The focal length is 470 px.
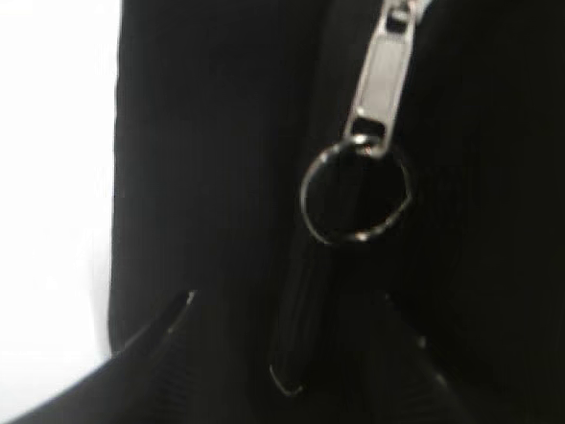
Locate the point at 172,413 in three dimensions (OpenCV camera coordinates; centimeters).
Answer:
(-2.0, 3.7, 8.9)

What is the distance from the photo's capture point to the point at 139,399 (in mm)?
72

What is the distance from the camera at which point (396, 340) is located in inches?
3.80

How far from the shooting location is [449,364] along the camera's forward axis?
0.280ft

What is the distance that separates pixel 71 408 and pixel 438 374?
2.29 inches

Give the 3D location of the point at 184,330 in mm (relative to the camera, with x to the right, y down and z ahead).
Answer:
(-20, 24, 95)

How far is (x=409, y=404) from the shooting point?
0.09 metres

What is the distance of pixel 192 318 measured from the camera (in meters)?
0.10

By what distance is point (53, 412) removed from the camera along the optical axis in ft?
0.22

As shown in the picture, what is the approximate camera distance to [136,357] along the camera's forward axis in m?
0.08

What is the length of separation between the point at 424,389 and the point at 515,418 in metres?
0.01

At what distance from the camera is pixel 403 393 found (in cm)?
9.3

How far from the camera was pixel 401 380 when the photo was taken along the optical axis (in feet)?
0.31

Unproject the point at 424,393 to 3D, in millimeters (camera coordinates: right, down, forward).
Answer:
(24, 31, 81)

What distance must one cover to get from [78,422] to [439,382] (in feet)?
0.18
